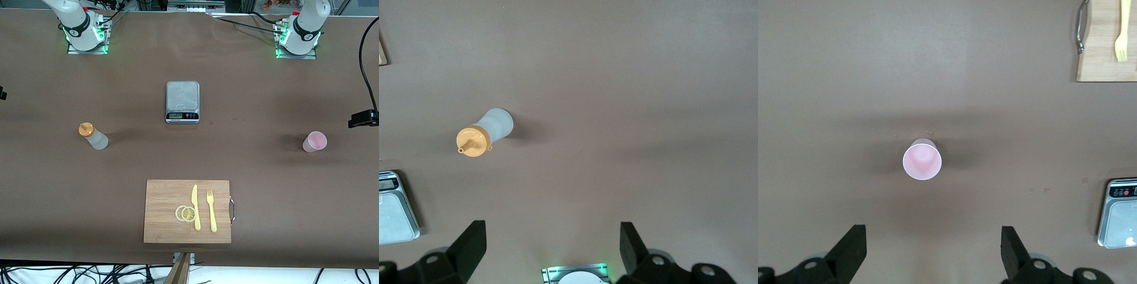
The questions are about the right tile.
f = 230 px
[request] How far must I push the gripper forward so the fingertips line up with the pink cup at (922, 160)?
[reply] Roughly 334 millimeters.
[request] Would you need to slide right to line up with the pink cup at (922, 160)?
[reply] No
